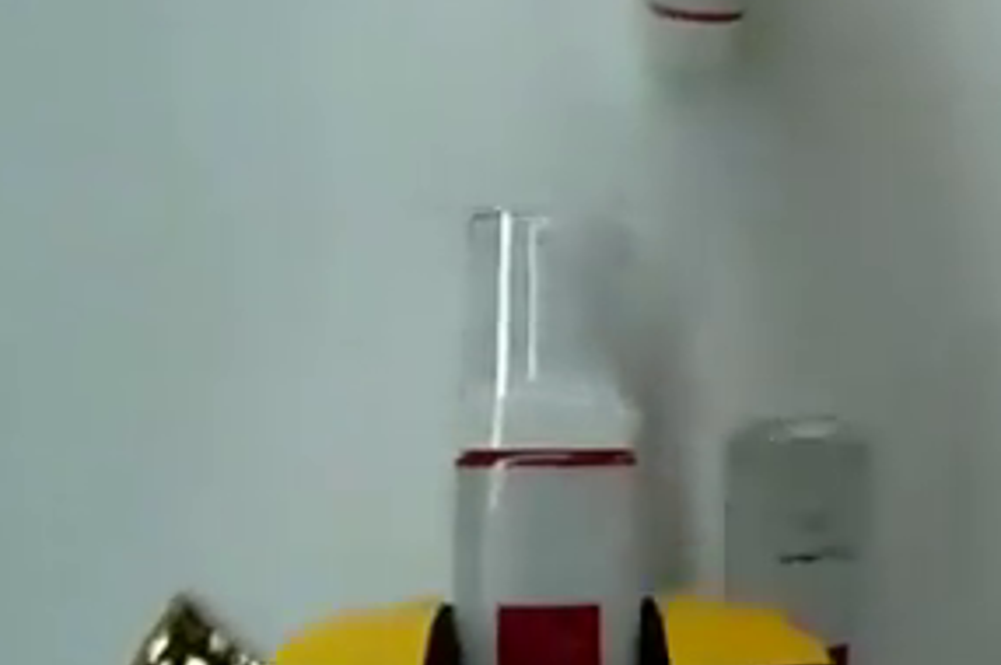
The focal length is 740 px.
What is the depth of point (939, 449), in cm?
15.5
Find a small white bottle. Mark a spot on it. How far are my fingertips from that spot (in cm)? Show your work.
Where the fingertips would meet: at (503, 573), depth ≈ 12.4 cm
Small white bottle: at (551, 582), depth ≈ 10.4 cm
Forward = object depth - fingertip depth = 10.4 - 12.4 = -2.0 cm
Right of the fingertips ≈ 0.8 cm
Down from the fingertips ≈ -0.7 cm
Straight-line distance = sqrt(forward^2 + right^2 + down^2) = sqrt((-2.0)^2 + 0.8^2 + (-0.7)^2) = 2.3 cm
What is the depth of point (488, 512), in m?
0.109
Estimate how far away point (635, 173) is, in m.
0.178
